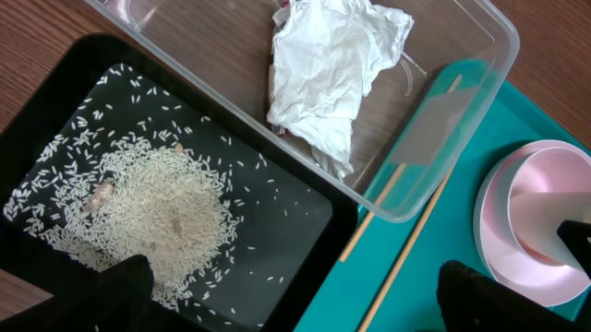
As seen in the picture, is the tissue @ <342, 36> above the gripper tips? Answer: yes
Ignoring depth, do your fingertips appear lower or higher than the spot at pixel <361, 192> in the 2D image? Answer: lower
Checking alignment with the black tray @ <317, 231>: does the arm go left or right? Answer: right
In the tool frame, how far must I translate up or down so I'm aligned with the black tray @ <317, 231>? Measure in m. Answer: 0.117 down
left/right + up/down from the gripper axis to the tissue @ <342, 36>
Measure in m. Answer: 0.038 right / 0.060 up
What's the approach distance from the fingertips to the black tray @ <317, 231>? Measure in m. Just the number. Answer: 0.168
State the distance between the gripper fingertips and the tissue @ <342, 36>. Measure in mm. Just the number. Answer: 222
